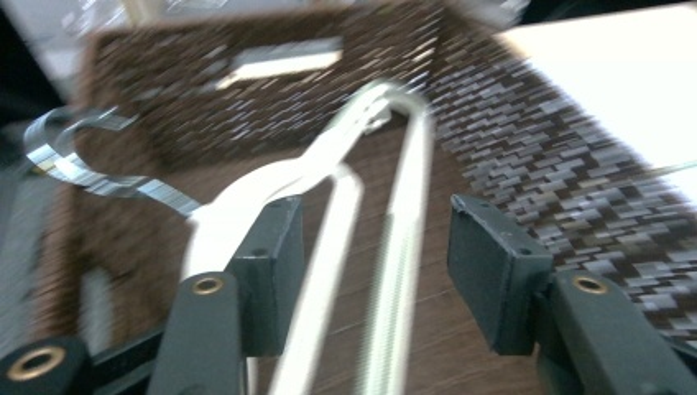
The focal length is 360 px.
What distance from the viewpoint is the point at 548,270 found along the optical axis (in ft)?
0.234

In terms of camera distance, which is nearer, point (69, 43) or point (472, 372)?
point (472, 372)

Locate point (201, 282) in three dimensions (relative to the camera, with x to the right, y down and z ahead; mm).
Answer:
(-27, 16, 66)

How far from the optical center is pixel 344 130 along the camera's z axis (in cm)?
31.8

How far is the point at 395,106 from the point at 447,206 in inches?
4.21

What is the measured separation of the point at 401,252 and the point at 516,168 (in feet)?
0.333

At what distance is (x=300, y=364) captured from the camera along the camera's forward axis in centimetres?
21.5

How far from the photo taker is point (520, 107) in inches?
9.15

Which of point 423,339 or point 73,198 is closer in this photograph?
point 73,198

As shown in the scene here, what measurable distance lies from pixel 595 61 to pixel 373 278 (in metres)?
0.430

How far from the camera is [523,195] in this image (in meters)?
0.246

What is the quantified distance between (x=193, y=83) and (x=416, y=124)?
19.5cm

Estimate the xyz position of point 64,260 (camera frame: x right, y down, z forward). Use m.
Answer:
(-0.110, 0.025, 0.137)

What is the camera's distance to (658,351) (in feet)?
0.165

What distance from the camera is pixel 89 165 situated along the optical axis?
0.178m

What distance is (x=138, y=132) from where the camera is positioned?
0.865 ft

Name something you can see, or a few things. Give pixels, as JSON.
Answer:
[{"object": "hanger bars", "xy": [395, 204]}]

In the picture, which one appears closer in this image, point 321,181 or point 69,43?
point 321,181
